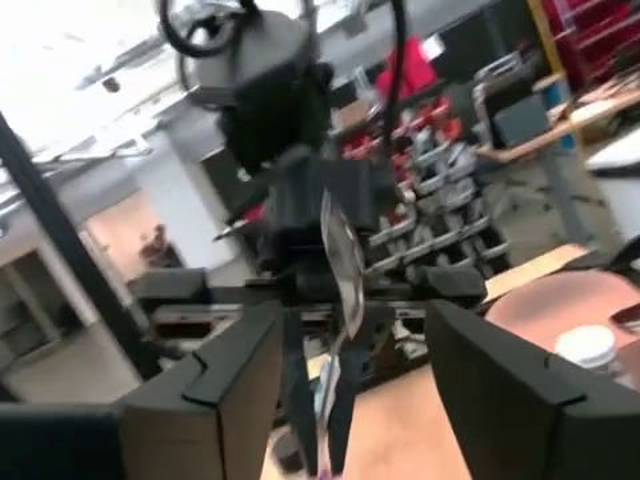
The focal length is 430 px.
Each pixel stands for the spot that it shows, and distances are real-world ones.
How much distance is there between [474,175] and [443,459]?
6.505 feet

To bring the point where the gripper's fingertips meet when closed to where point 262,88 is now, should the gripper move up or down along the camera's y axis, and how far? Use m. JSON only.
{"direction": "up", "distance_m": 0.093}

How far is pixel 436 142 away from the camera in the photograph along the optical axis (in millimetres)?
2188

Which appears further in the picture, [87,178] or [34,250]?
[87,178]

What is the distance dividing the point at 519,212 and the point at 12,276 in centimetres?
486.0

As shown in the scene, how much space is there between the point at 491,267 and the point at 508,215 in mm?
1400

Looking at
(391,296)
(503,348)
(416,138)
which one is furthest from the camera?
(416,138)

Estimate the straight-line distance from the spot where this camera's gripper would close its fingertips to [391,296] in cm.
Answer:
13.5

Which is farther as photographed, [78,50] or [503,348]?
[78,50]

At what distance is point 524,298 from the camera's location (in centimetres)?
61.9

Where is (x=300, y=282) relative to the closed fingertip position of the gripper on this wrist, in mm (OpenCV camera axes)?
(-18, 2, 113)

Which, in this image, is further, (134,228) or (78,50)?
(134,228)

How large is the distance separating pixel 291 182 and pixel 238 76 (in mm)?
61

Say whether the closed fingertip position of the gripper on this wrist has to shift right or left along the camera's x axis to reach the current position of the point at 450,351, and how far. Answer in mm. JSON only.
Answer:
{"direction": "right", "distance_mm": 19}

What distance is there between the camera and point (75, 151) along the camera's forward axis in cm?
468.5

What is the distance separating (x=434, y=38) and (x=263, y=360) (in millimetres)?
5126

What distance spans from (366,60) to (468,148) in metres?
2.92

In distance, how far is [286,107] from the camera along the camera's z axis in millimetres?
222

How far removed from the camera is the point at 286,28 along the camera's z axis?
224 millimetres

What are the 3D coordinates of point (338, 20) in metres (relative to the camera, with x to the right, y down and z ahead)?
(0.193, -2.355, 4.634)

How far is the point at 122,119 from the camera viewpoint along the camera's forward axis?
470.9cm

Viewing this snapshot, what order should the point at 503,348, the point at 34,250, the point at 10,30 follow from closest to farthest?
1. the point at 503,348
2. the point at 10,30
3. the point at 34,250

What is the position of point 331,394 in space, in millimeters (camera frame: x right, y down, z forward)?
(6, 76, 213)

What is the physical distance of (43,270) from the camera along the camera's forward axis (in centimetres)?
434.7

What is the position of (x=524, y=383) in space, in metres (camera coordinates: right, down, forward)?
(0.031, 0.022, 0.065)

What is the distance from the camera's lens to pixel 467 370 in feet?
0.27

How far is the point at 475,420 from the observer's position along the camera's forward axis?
81 mm
